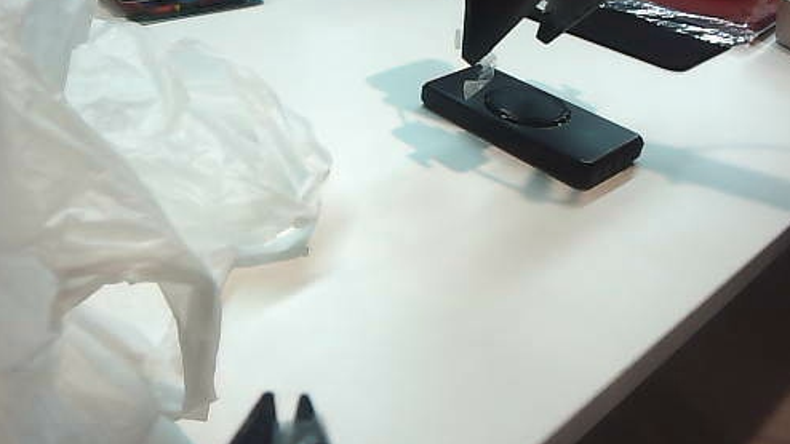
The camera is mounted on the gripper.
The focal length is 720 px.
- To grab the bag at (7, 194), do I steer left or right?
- That's left.
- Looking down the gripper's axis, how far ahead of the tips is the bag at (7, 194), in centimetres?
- Roughly 10.2cm.
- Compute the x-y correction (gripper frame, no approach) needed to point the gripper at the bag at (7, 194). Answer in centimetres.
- It's 8.8cm left and 3.4cm down.
